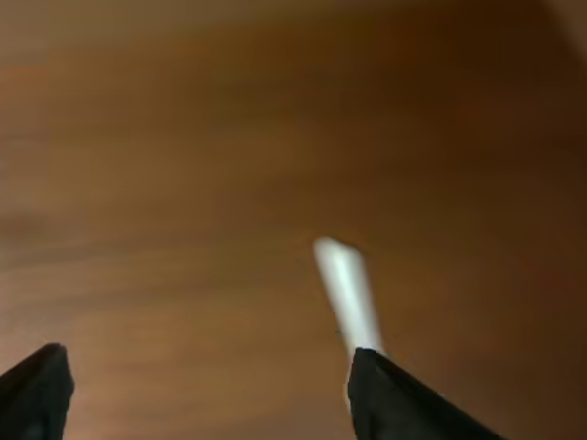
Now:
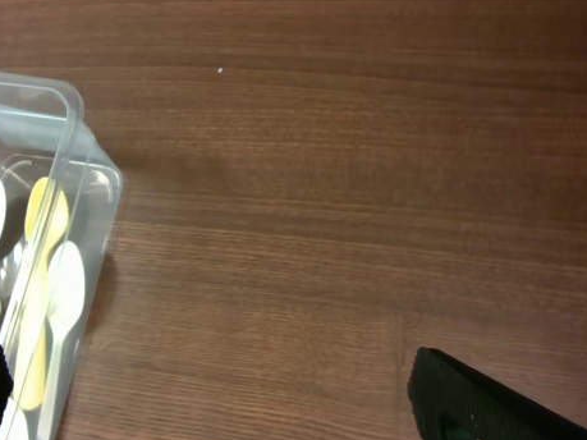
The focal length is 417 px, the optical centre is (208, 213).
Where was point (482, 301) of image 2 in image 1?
[228, 267]
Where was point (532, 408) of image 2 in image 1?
on the gripper
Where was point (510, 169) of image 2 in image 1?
[231, 174]
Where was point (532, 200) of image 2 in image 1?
[247, 191]
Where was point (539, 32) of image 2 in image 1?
[233, 81]
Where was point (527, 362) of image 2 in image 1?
[261, 300]
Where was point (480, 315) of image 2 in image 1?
[228, 277]
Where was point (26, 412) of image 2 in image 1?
out of view
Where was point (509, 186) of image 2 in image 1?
[232, 185]
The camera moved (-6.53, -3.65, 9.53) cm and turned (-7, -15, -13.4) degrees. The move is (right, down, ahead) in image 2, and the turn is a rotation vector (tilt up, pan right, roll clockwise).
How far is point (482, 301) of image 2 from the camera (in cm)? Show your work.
Match in image 1: (228, 267)
Lens distortion: small
Corrected for the turn = (228, 267) rotated by (7, 15, 13.4) degrees = (332, 234)
Shift in x = 332 − 482 = -150 px
Pixels from centre = 332 − 208 = 124 px
Depth = (focal length × move right − pixels from centre × move ahead) / shift = (417 × (-6.53) − 124 × 9.53) / (-150) = (-2723.01 − 1181.72) / (-150) = -3904.73 / (-150) = 26.0 cm
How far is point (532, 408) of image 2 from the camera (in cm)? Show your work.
Match in image 1: it moves with the camera, so can't triangulate
Depth ≈ 6.5 cm
